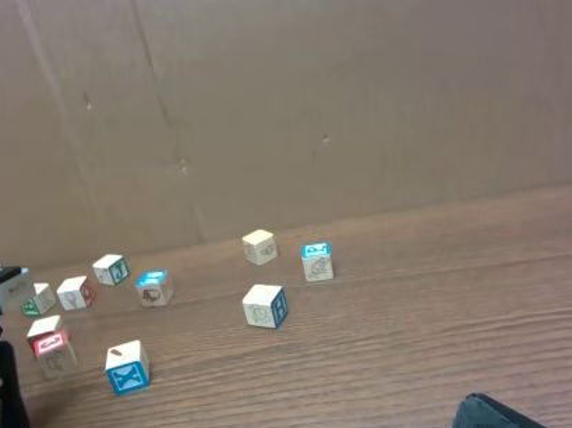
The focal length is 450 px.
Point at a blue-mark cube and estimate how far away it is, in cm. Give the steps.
Position in the image: (126, 356)
Opposite edges: (120, 346), (134, 390)
Size in the image = √((134 − 120)² + (390 − 346)²) = 46 px
Real size ≈ 4.0 cm
Depth = focal length × real size ÷ size in the image = 450 × 4.0 ÷ 46 = 39.1 cm
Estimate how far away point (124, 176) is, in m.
0.632
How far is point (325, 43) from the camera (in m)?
0.524
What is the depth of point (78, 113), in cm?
60.0
